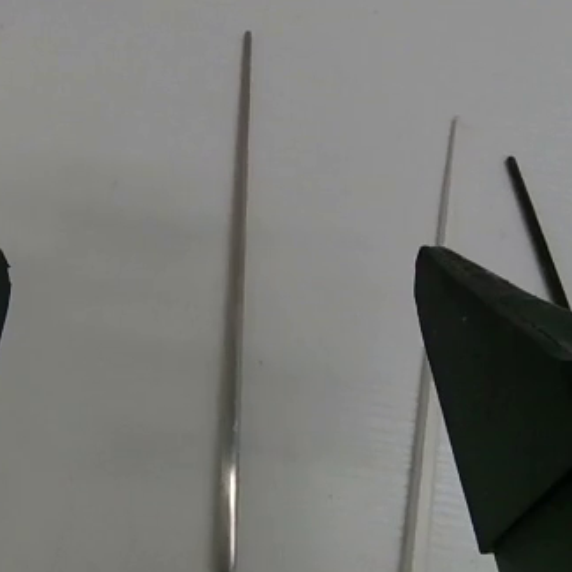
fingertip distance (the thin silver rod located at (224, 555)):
5 in.
